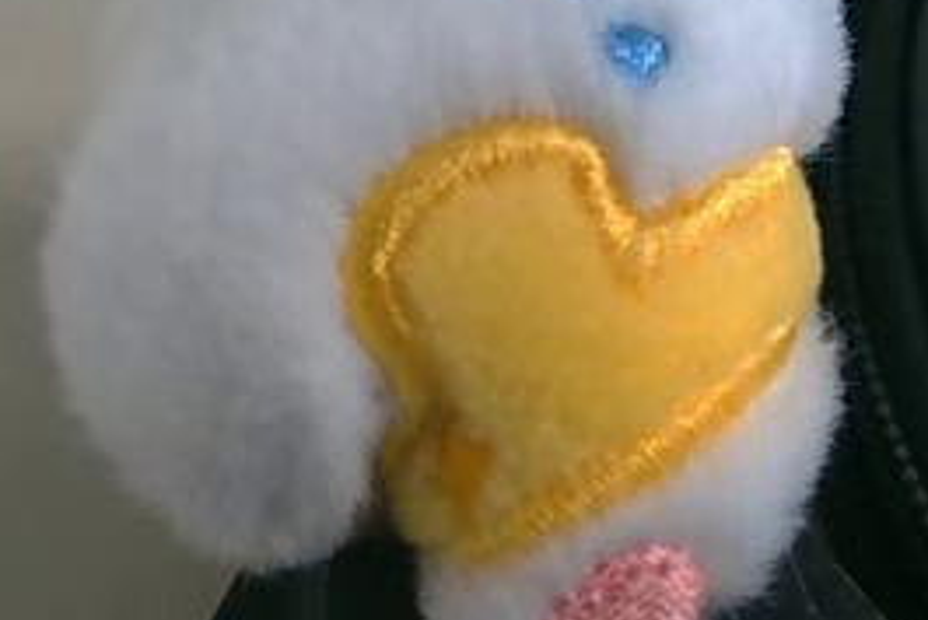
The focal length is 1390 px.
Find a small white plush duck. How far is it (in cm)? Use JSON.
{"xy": [453, 243], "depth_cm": 6.4}
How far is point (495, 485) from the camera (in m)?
0.06
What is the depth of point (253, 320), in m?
0.07
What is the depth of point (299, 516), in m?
0.07
